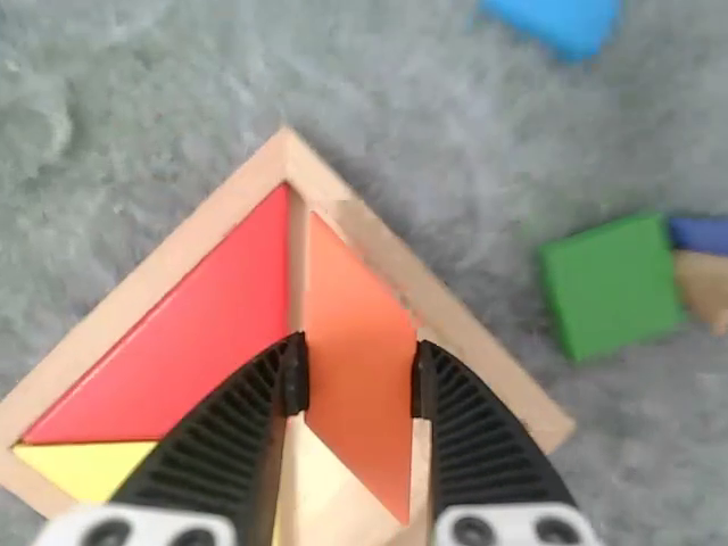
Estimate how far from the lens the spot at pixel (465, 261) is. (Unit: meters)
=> The depth of the spot at pixel (465, 261) is 0.151 meters.
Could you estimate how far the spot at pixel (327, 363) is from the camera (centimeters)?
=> The depth of the spot at pixel (327, 363) is 12.2 centimeters.
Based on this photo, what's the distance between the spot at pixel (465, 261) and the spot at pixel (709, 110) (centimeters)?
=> The spot at pixel (465, 261) and the spot at pixel (709, 110) sit about 8.7 centimeters from each other.
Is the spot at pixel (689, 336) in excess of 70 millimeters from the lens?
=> Yes
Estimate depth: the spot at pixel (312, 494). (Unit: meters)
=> The camera is separated from the spot at pixel (312, 494) by 0.157 meters.
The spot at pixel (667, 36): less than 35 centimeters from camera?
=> Yes
